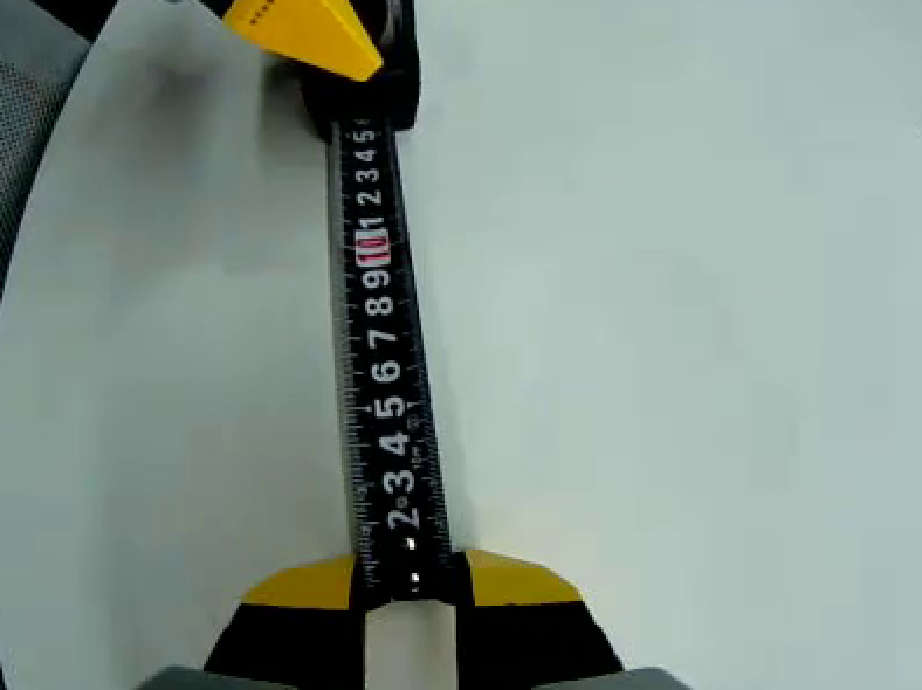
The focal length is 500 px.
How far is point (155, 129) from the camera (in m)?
0.196
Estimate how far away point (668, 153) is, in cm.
17.4
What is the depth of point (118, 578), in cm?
12.4
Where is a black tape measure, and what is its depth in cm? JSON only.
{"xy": [401, 541], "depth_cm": 11.2}
